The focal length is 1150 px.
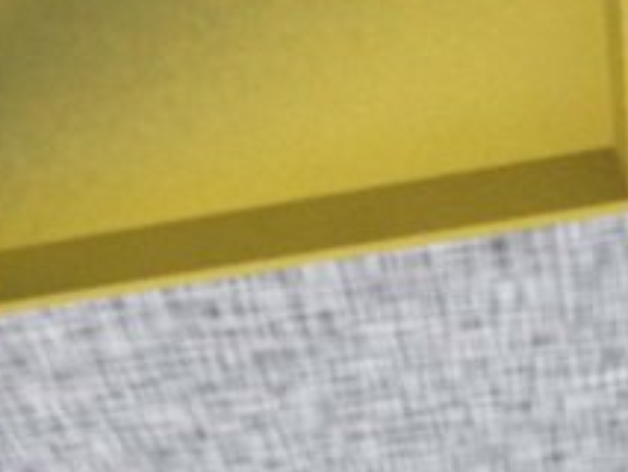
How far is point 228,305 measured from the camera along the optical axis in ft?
1.536

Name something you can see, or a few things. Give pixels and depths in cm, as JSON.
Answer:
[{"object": "tray", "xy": [89, 51], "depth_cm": 38.4}]

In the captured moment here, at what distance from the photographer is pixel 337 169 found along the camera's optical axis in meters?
0.417

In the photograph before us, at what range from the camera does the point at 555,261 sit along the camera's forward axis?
45.2 cm

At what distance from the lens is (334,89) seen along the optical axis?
15.51 inches

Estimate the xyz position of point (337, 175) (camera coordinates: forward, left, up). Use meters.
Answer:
(0.419, -0.009, 0.022)

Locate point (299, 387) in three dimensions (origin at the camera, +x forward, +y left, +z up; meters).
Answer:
(0.502, 0.006, -0.066)

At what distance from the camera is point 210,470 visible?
0.540 meters

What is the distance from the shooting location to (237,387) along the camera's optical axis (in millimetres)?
502

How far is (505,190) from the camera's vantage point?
0.405 meters

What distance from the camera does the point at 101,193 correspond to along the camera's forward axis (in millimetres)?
425
